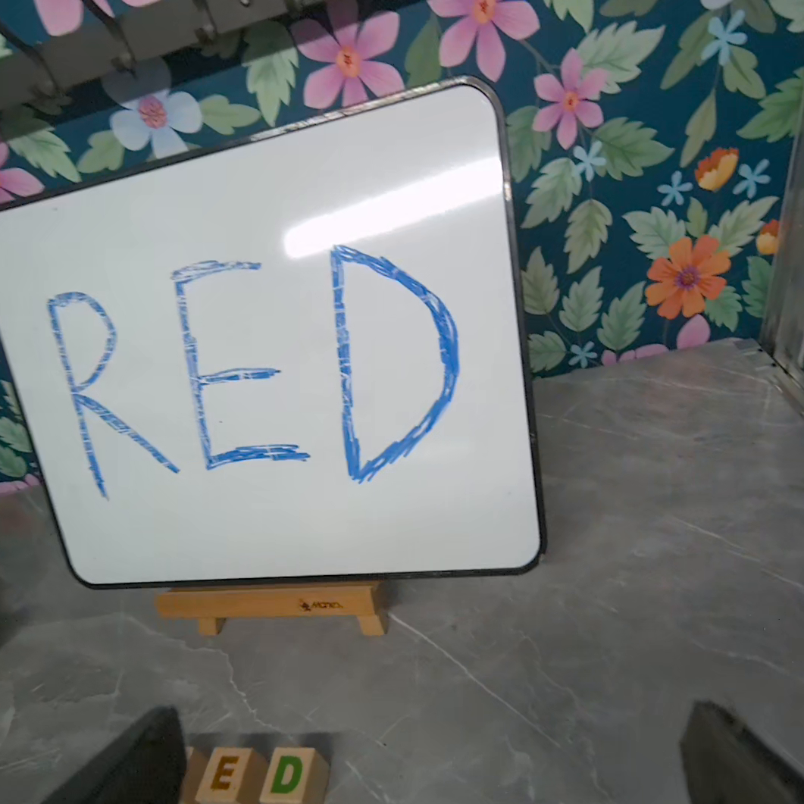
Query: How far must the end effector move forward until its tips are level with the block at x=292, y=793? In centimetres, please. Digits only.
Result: 12.8
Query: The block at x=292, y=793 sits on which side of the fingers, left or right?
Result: left
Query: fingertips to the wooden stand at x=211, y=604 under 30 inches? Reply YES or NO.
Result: YES
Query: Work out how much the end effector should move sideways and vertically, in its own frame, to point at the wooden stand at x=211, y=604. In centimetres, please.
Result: left: 16.8, down: 20.1
